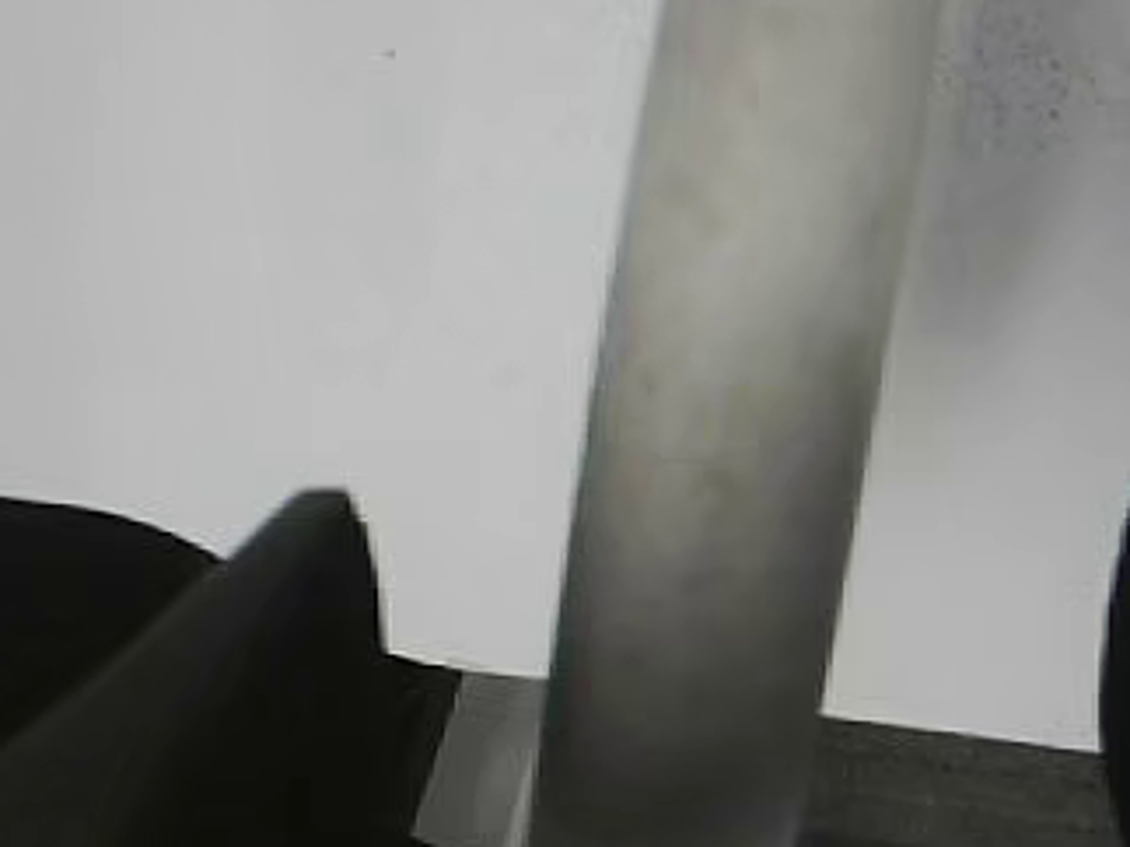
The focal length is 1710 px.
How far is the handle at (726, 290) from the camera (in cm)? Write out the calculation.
Real size ≈ 1.7 cm
Opposite edges: (614, 272), (890, 317)
Apparent size = √((890 − 614)² + (317 − 272)²) = 280 px
Distance from the camera = focal length × real size / apparent size = 1710 × 1.7 / 280 = 10.4 cm
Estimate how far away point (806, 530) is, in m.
0.108
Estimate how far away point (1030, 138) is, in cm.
25.2
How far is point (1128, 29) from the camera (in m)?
0.244
